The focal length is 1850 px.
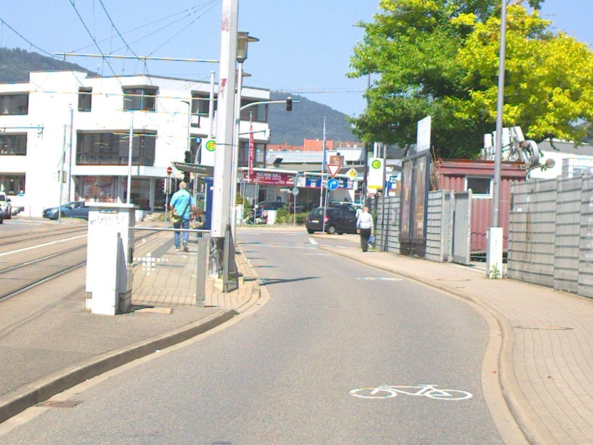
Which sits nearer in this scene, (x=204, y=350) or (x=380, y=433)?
(x=380, y=433)

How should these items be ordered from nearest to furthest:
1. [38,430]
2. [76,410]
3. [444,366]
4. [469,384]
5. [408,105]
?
[38,430] < [76,410] < [469,384] < [444,366] < [408,105]

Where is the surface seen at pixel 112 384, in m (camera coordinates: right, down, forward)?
(-1.54, 1.35, 15.49)

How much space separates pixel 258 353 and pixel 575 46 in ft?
175

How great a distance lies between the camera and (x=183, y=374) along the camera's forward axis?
1670cm

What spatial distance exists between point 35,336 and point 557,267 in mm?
19381

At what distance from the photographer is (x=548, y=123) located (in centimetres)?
7018

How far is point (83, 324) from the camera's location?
20.4 meters

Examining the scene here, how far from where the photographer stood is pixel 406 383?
15914 millimetres

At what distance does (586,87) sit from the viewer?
227ft

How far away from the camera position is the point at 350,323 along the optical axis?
24.0 metres

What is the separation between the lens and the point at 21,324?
19.7 metres

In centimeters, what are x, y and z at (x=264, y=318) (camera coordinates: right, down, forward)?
(-43, 125, 2427)

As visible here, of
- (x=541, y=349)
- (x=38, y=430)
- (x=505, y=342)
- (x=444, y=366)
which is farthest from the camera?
(x=505, y=342)

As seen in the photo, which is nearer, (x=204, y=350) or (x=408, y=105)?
(x=204, y=350)

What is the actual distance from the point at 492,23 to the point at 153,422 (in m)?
59.4

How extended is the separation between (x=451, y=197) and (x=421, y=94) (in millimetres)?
18311

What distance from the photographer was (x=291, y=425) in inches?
499

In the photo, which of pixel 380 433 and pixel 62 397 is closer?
pixel 380 433

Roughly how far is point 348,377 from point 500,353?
3343mm

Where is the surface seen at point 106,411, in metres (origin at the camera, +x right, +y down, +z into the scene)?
(-1.39, 1.37, 13.49)

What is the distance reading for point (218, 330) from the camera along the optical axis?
22129mm

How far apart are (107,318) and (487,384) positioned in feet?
22.4
